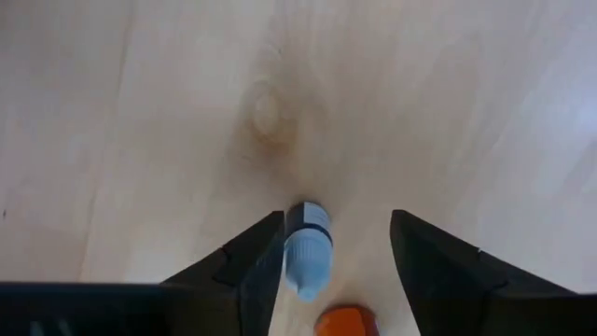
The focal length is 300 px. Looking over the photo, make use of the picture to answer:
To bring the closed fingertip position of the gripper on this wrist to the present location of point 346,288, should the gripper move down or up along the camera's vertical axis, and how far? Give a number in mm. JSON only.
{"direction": "down", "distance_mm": 41}

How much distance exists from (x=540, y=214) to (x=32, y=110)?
242 millimetres

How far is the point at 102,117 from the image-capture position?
0.416ft

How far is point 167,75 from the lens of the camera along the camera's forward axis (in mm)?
126

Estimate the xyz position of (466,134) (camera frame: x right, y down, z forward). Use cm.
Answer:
(7.8, -1.7, 14.2)

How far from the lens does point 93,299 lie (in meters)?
0.037

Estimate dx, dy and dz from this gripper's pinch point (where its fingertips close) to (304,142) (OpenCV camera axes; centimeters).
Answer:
(-0.9, -3.2, 2.7)

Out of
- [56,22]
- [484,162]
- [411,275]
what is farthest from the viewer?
[484,162]

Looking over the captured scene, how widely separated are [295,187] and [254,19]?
0.074 meters

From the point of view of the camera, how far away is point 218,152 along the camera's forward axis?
13.4 cm

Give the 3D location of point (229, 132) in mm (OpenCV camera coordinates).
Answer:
(-31, -17, 133)

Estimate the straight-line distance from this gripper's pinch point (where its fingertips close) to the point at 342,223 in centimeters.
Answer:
3.8

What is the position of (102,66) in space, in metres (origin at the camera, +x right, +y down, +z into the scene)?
(-0.082, -0.043, 0.123)

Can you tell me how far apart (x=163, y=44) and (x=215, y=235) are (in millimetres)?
86

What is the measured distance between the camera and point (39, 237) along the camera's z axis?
0.444ft

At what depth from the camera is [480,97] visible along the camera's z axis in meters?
0.138

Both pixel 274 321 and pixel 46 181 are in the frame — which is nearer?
pixel 46 181

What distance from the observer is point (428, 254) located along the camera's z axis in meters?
0.073

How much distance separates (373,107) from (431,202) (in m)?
0.055

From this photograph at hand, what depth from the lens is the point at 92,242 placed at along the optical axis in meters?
0.138

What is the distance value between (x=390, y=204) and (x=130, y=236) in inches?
4.86

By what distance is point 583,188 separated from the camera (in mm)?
153

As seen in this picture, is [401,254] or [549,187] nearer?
[401,254]

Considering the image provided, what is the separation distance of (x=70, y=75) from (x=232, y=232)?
9.5 centimetres

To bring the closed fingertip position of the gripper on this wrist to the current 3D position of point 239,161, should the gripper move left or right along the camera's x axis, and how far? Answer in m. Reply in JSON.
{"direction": "left", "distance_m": 0.038}

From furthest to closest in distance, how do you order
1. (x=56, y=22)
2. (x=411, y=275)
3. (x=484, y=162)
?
(x=484, y=162) → (x=56, y=22) → (x=411, y=275)

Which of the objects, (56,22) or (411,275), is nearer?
(411,275)
